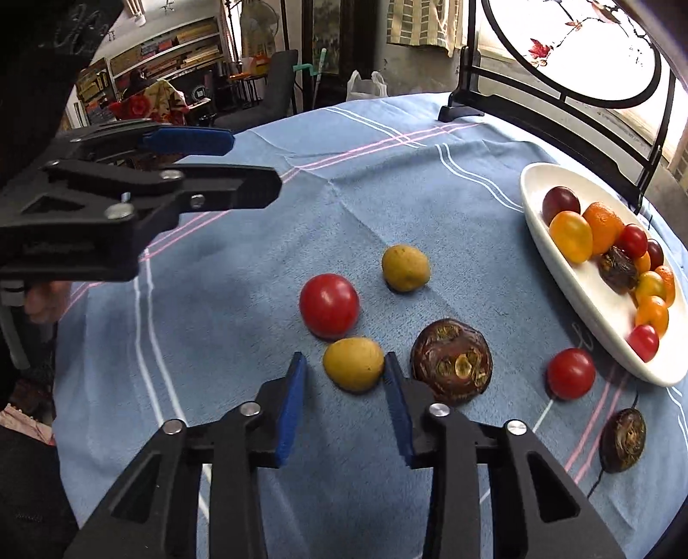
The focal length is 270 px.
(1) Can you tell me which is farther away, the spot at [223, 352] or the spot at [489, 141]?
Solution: My answer is the spot at [489, 141].
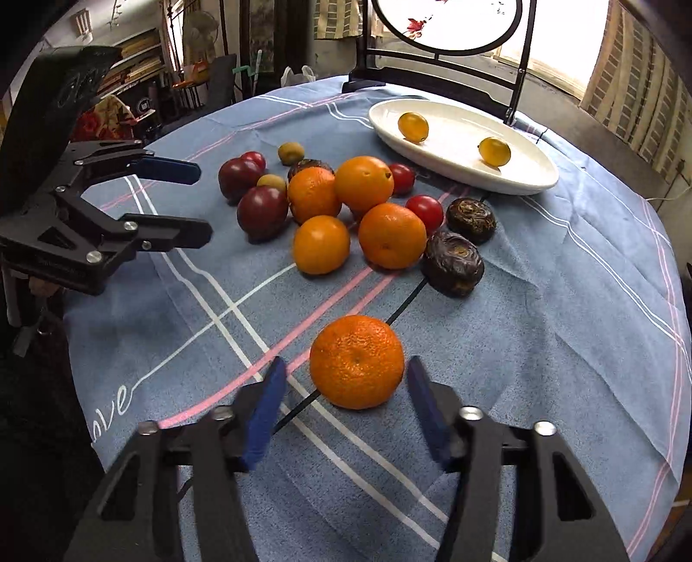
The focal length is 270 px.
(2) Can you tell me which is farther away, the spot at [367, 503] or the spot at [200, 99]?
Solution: My answer is the spot at [200, 99].
